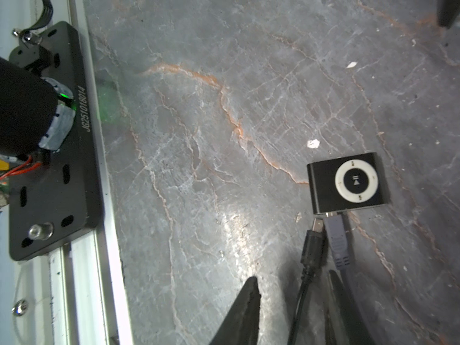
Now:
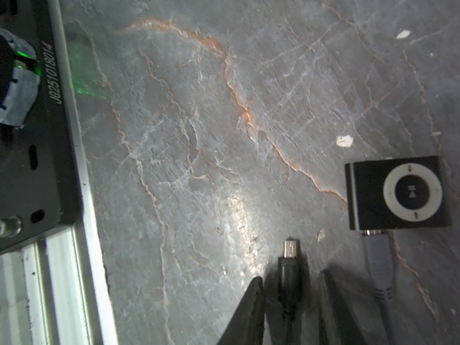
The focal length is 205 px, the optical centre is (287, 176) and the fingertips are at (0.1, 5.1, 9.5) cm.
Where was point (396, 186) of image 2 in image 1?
[344, 177]
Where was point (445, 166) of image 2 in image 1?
[388, 156]
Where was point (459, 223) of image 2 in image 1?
[403, 198]
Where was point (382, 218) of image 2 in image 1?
[335, 202]
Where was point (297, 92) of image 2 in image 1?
[276, 110]
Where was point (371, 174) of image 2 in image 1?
[326, 170]
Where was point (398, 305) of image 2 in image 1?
[361, 268]
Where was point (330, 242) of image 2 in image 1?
[306, 222]
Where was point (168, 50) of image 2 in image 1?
[177, 86]
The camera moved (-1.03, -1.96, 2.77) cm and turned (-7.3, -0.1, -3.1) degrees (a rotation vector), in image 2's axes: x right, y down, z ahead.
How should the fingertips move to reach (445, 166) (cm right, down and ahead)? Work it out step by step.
Same point in image 1: (388, 156)
Lens distortion: small
Without the rotation = (388, 156) rotated by (7.3, 0.1, 3.1) degrees = (392, 135)
Disparity in x = 392 − 445 = -53 px
Pixels from centre = 392 − 287 = 105 px
Depth = (focal length × move right − pixels from centre × move ahead) / disparity = (205 × (-1.03) − 105 × 2.77) / (-53) = (-211.15 − 290.85) / (-53) = -502 / (-53) = 9.5 cm
Right of the camera = (x − centre x) × depth / focal length = (445 − 287) × 9.5 / 205 = 7.3 cm
Down from the camera = (y − centre y) × depth / focal length = (166 − 176) × 9.5 / 205 = -0.5 cm
From the fingertips = (right, down, depth) − fingertips = (7.3, -0.5, 9.5) − (0.1, 5.1, 9.5) = (7.2, -5.6, 0.0) cm
Between the fingers? no
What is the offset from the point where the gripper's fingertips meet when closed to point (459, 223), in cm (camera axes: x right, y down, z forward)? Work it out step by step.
Same point in image 1: (403, 198)
Lens distortion: small
Without the rotation = (403, 198) rotated by (7.3, 0.1, 3.1) degrees = (402, 178)
Disparity in x = 402 − 459 = -57 px
Pixels from centre = 402 − 287 = 115 px
Depth = (focal length × move right − pixels from centre × move ahead) / disparity = (205 × (-1.03) − 115 × 2.77) / (-57) = (-211.15 − 318.55) / (-57) = -529.7 / (-57) = 9.3 cm
Right of the camera = (x − centre x) × depth / focal length = (459 − 287) × 9.3 / 205 = 7.8 cm
Down from the camera = (y − centre y) × depth / focal length = (223 − 176) × 9.3 / 205 = 2.1 cm
From the fingertips = (right, down, depth) − fingertips = (7.8, 2.1, 9.3) − (0.1, 5.1, 9.5) = (7.7, -3.0, -0.2) cm
Between the fingers? no
